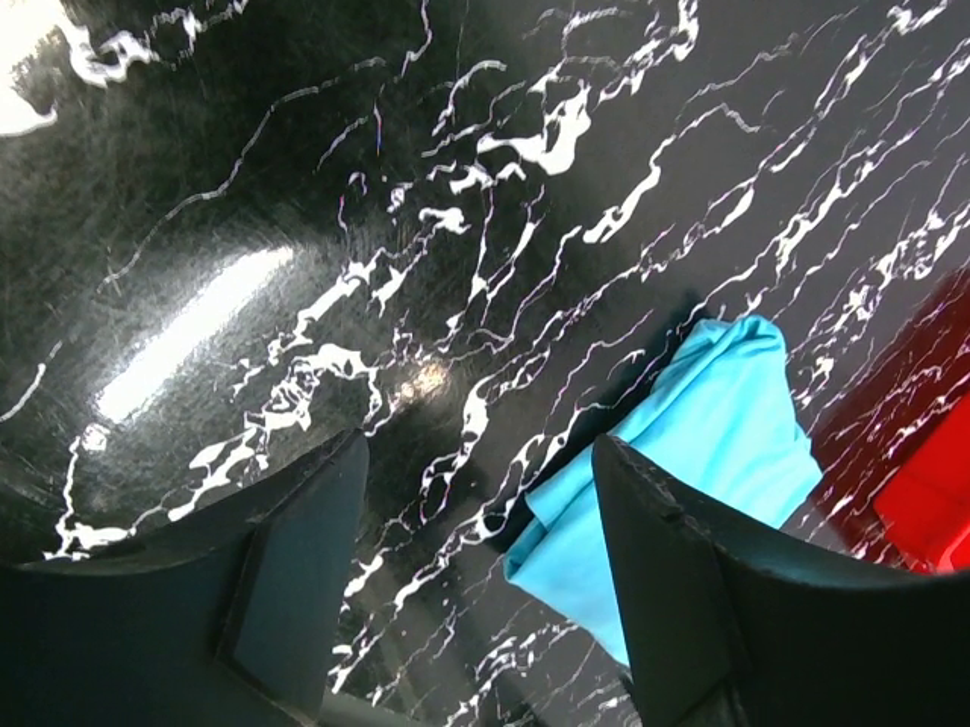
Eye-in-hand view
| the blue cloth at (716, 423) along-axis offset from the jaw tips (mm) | 127 |
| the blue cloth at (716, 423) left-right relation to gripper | right |
